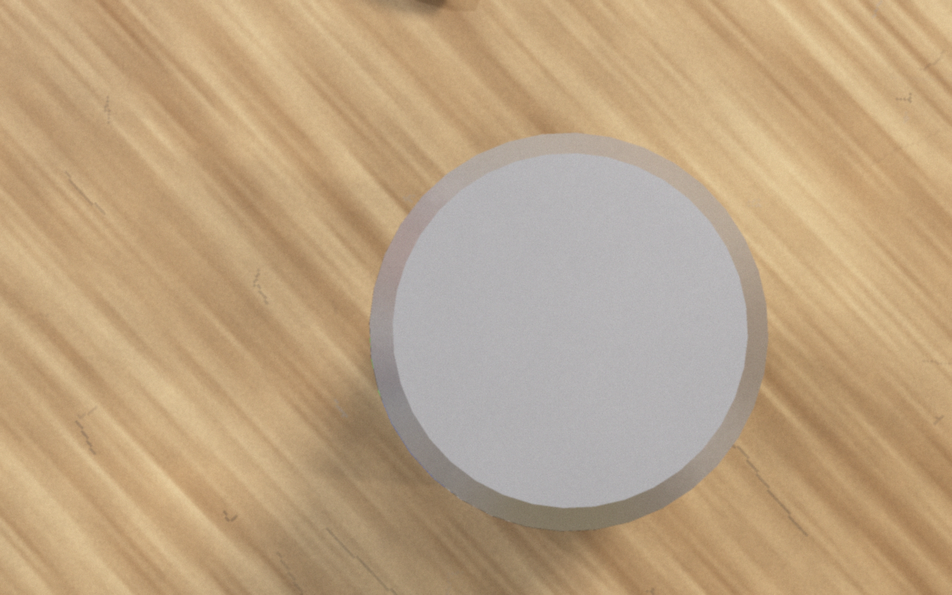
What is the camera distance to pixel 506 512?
293 millimetres

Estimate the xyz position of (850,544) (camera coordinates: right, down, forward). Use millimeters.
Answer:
(86, 57, 411)

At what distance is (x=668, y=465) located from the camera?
0.29 metres

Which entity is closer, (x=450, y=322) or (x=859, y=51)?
(x=450, y=322)

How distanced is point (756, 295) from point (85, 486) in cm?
18.5

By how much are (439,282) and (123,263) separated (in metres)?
0.14

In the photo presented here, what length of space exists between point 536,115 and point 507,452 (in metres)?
0.14

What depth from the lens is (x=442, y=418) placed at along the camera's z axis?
291 mm

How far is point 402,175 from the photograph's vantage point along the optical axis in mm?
416

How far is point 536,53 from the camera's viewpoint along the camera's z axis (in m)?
0.42

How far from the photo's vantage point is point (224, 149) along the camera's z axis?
0.42 metres

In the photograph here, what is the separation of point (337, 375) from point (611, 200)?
0.447 feet

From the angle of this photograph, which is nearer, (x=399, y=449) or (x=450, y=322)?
(x=450, y=322)

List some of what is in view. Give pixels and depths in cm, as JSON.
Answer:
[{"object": "can", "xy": [568, 332], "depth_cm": 29.2}]

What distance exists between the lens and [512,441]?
291 millimetres

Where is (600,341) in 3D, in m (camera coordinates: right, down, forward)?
(0.020, 0.007, 0.292)

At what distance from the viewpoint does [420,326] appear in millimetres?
292
